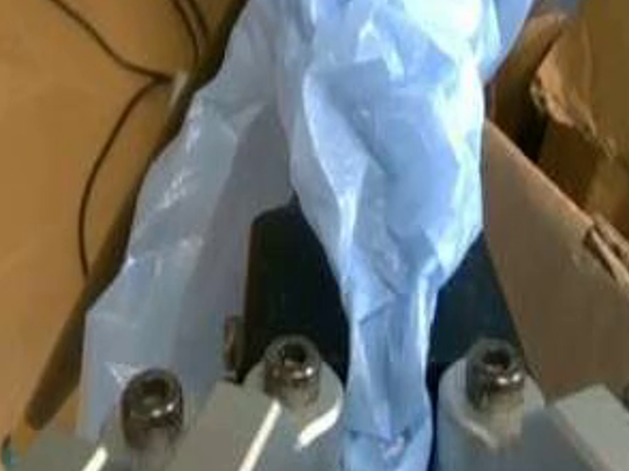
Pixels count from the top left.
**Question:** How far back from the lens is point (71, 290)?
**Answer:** Approximately 871 mm.

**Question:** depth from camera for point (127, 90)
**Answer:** Somewhere near 995 mm.

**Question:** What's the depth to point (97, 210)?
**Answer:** Its depth is about 918 mm.

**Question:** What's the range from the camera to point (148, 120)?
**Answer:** Approximately 997 mm.

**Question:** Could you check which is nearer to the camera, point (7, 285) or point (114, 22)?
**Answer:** Point (7, 285), it seems.

